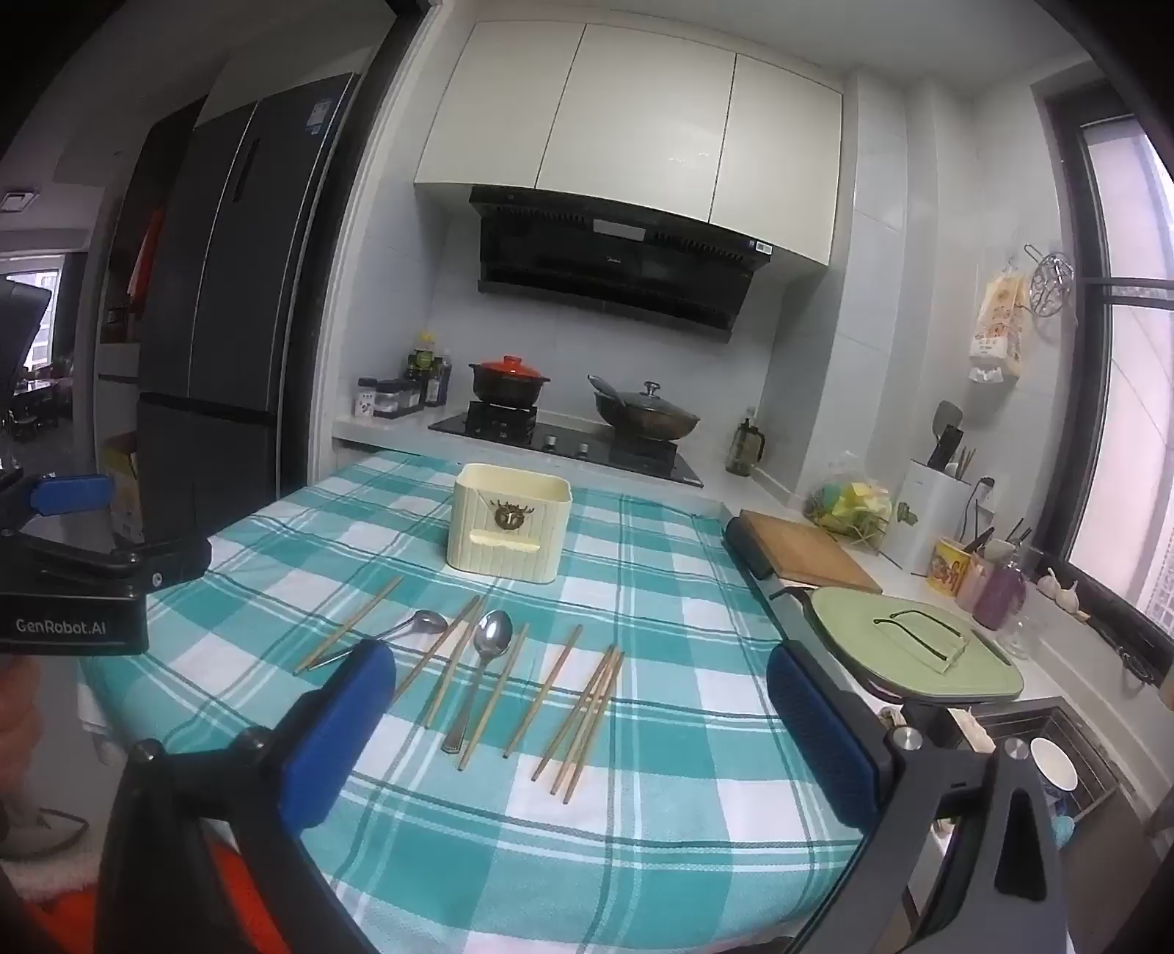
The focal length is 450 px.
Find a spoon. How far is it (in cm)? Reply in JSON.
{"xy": [491, 634], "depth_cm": 46.7}
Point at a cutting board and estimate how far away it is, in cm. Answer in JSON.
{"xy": [800, 551], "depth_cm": 74.9}
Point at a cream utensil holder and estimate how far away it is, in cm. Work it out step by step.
Location: (507, 528)
Edge pixels: (451, 513), (565, 533)
Size in the image = sqrt((565 - 451)**2 + (533 - 513)**2) = 116 px
Actual size ~ 15.5 cm
Depth = focal length * actual size / size in the image = 450 * 15.5 / 116 = 60.1 cm
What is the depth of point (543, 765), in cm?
32.6
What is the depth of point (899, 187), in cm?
80.8
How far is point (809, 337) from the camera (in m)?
1.15
